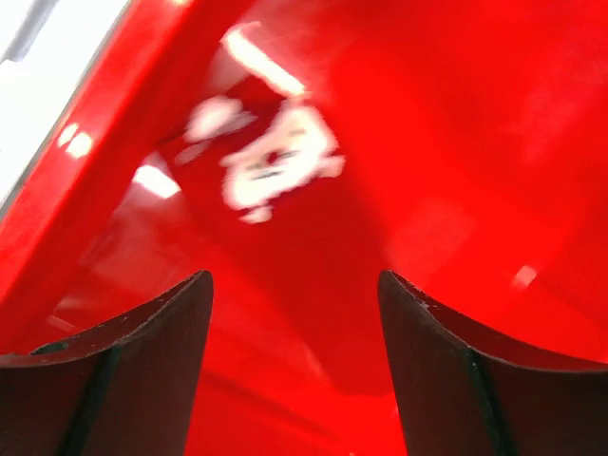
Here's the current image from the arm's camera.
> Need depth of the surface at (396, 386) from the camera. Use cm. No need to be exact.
12 cm
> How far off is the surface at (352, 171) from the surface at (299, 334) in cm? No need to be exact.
11 cm
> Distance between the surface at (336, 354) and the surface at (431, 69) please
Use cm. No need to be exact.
19 cm
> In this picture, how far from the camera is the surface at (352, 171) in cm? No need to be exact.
21 cm
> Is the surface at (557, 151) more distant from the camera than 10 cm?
yep
